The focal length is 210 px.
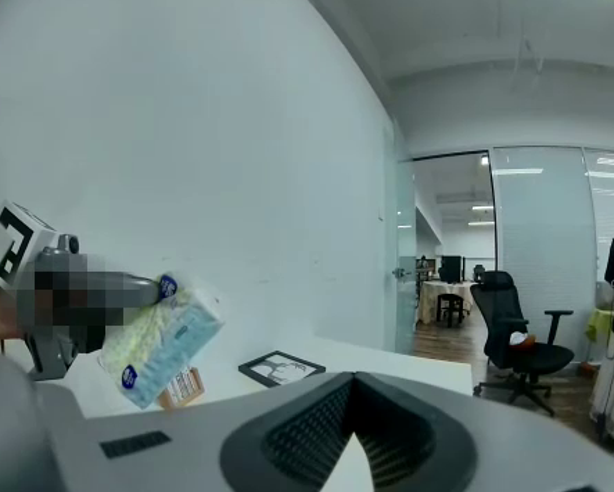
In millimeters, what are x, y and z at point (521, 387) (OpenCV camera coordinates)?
(1504, 1014, 790)

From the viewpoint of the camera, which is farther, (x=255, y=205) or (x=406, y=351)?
(x=406, y=351)

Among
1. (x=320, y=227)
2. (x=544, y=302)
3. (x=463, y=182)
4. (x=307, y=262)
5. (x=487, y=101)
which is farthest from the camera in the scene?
(x=463, y=182)

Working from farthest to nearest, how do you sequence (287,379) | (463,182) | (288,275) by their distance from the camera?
(463,182), (288,275), (287,379)

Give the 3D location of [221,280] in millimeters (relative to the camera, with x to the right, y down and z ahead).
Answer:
(-228, 87, 547)

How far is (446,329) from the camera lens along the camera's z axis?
103.87 inches

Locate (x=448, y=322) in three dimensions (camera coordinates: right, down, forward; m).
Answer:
(2.238, 1.214, 2.703)

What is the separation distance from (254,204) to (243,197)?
43mm

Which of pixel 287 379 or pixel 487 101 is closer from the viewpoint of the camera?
pixel 287 379

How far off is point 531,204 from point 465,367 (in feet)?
6.666

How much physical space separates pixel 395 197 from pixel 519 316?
56.65 inches

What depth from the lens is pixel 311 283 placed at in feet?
2.731

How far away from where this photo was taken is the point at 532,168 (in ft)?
4.185

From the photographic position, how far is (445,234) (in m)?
3.165

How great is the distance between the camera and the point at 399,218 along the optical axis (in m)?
1.581

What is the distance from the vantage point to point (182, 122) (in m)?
0.475

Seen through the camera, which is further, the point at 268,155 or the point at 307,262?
the point at 307,262

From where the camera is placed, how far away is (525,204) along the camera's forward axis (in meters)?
1.323

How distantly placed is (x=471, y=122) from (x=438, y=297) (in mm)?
2680

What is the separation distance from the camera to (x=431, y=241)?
130.13 inches

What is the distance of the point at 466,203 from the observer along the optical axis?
2563mm

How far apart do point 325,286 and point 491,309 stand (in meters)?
1.410

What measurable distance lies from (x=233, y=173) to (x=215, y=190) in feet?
0.259
